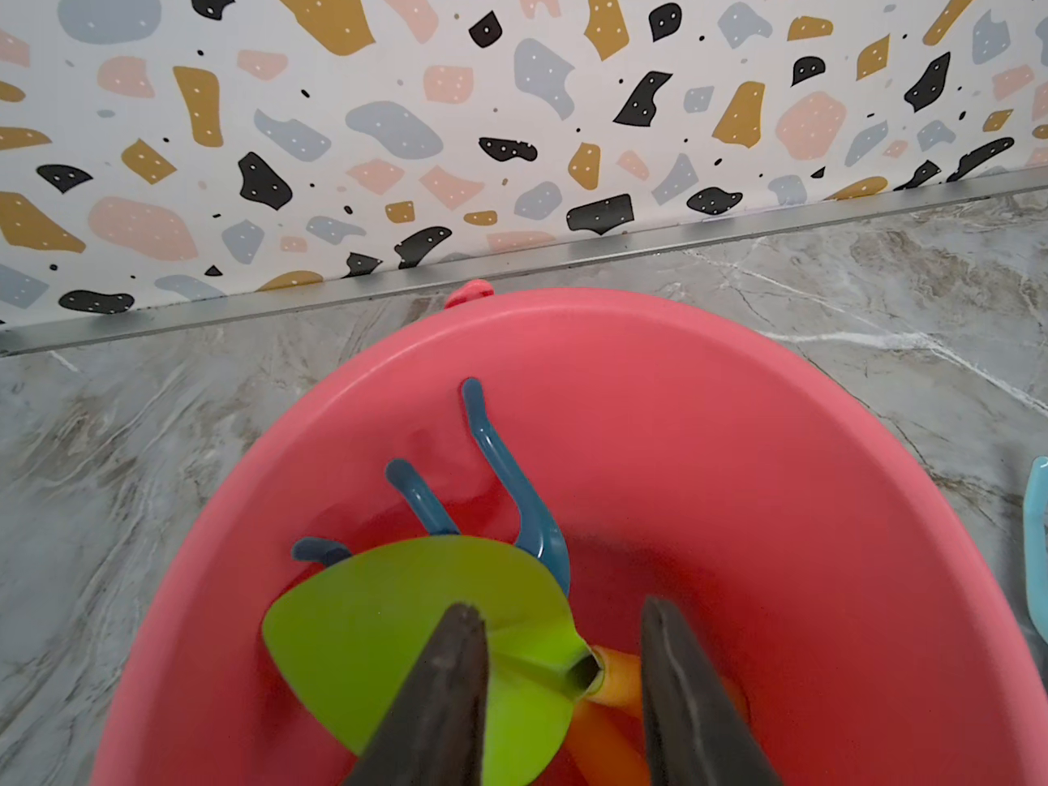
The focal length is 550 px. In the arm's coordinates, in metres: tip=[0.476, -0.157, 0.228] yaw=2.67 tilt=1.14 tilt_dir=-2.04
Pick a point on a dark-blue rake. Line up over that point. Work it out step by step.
Dark-blue rake: at (513, 489)
Spot straight below the gripper: (570, 704)
Error right in the image: about -0.021 m
Error up in the image: about 0.061 m
Image right, in the arm's axes = (cos(yaw), sin(yaw)) = (cos(2.67), sin(2.67)) = (-0.891, 0.454)
Image up, in the arm's axes = (-sin(yaw), cos(yaw)) = (-0.454, -0.891)
Move = error right * image right + error up * image up = -0.021 * (-0.891, 0.454) + 0.061 * (-0.454, -0.891) = (-0.009, -0.064) m
New position = tip + move = (0.476, -0.157) + (-0.009, -0.064) = (0.467, -0.221) m
Length of the move = sqrt((-0.009)^2 + (-0.064)^2) = 0.065 m
Lined up already (within 0.02 m)? 0.065 >= 0.02, so no
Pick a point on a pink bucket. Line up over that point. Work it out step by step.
Pink bucket: at (723, 355)
Spot straight below the gripper: (570, 704)
Error right in the image: about 0.050 m
Error up in the image: about 0.080 m
Image right, in the arm's axes = (cos(yaw), sin(yaw)) = (cos(2.67), sin(2.67)) = (-0.891, 0.454)
Image up, in the arm's axes = (-sin(yaw), cos(yaw)) = (-0.454, -0.891)
Move = error right * image right + error up * image up = 0.050 * (-0.891, 0.454) + 0.080 * (-0.454, -0.891) = (-0.081, -0.049) m
New position = tip + move = (0.476, -0.157) + (-0.081, -0.049) = (0.395, -0.206) m
Length of the move = sqrt((-0.081)^2 + (-0.049)^2) = 0.095 m
Lined up already (within 0.02 m)? 0.095 >= 0.02, so no
